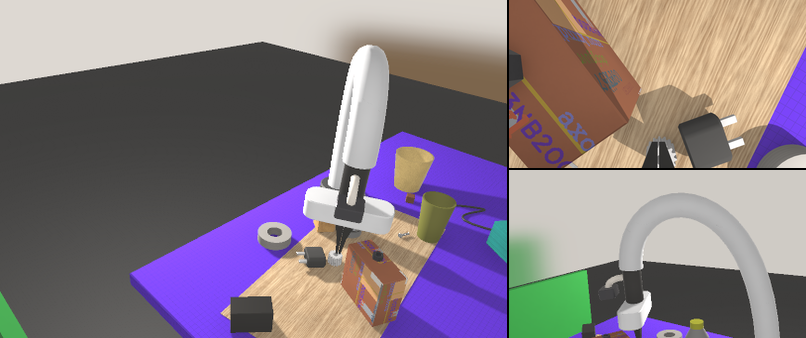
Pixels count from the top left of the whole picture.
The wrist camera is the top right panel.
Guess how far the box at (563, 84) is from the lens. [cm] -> approximately 7.3 cm
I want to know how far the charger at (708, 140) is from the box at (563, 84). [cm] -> approximately 12.0 cm
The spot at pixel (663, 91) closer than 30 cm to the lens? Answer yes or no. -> yes
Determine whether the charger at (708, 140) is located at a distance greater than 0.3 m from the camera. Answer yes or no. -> no
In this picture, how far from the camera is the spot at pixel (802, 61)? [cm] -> approximately 17.1 cm
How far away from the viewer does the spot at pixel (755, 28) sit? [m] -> approximately 0.165 m
